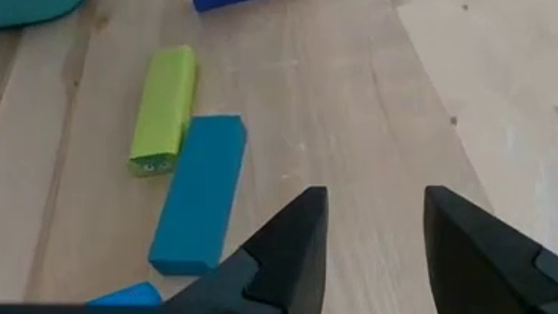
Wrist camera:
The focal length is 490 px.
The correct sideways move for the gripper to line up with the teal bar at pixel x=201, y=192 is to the left.
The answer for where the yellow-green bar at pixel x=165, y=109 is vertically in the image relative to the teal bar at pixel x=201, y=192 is up.
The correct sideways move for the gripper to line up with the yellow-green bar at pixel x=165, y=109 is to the left.
